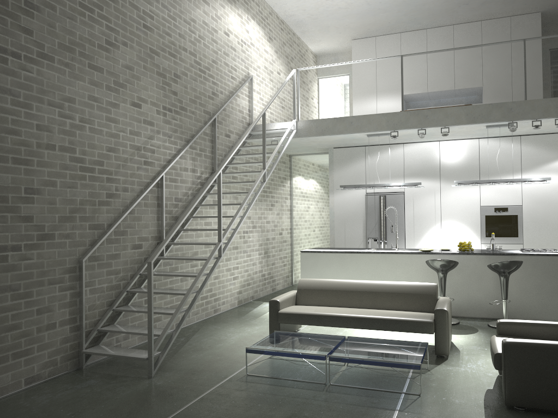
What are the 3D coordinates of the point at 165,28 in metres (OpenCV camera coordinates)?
(-1.54, -2.46, 6.59)

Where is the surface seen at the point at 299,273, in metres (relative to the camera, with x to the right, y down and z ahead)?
(0.46, 1.46, 10.95)

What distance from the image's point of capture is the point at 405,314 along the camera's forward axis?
5.53 metres

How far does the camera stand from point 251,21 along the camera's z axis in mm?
9236

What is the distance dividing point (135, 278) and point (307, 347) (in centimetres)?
232

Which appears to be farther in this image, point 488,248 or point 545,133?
point 545,133

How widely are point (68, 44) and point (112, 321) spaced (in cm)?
302

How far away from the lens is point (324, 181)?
35.3 feet

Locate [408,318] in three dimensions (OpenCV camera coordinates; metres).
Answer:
(1.42, 1.20, 5.30)

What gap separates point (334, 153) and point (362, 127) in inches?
69.2

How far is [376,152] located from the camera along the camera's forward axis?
31.9 feet

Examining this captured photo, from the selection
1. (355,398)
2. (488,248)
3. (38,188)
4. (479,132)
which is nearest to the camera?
(355,398)

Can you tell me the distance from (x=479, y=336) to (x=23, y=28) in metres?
6.14

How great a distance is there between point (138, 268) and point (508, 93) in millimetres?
9008

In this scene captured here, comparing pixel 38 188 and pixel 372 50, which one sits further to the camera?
pixel 372 50

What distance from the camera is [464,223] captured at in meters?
9.09

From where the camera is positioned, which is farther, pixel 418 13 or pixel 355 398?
pixel 418 13

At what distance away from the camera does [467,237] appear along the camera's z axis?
906 cm

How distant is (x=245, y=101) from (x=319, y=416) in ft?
20.9

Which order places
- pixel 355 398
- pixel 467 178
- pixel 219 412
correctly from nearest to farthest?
pixel 219 412
pixel 355 398
pixel 467 178

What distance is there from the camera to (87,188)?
17.0 ft

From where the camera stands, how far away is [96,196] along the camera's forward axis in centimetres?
529

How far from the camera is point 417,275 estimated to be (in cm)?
755
